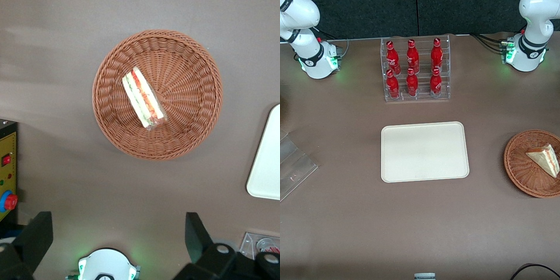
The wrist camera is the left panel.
- Which one's nearer to the gripper jaws — the basket at 194,131 or the sandwich at 144,98?
= sandwich
